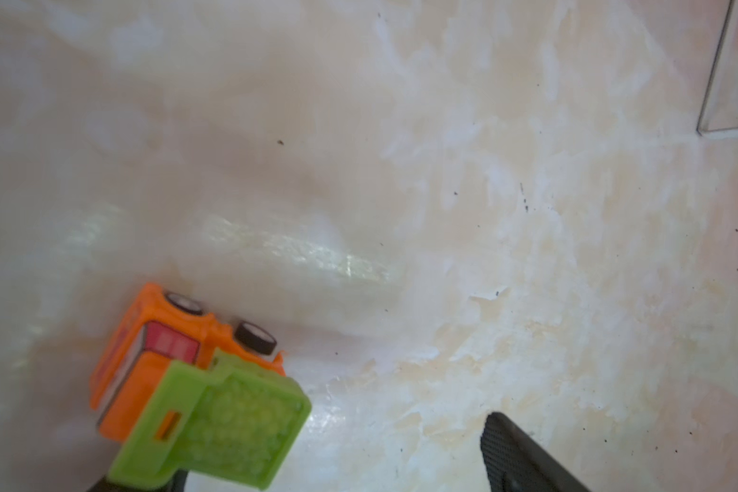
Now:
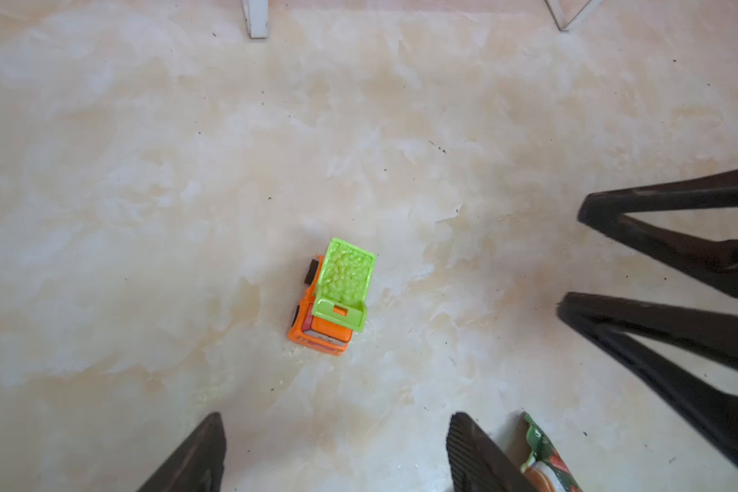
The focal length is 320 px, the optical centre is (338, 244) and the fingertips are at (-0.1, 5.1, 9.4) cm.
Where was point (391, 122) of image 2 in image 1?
[498, 127]
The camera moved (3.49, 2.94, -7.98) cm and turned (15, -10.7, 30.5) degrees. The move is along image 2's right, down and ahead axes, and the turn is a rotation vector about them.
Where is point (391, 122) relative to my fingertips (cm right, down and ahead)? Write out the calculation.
Match in image 1: (498, 127)
Lens distortion: small
Corrected for the turn = (498, 127) rotated by (-15, 10.7, -30.5) degrees = (495, 127)
Shift in x = 495 - 391 = 104 px
Pixels from centre = 495 - 338 = 157 px
Depth = (focal length × move right - pixels from centre × move ahead) / shift = (320 × 3.49 - 157 × (-7.98)) / 104 = (1116.8 - (-1252.86)) / 104 = 2369.66 / 104 = 22.8 cm
Right of the camera ≈ 3.8 cm
Down from the camera ≈ -8.1 cm
Offset = (right, down, depth) - fingertips = (3.8, -8.1, 22.8) - (-0.1, 5.1, 9.4) = (3.9, -13.2, 13.4) cm
Between the fingers? no
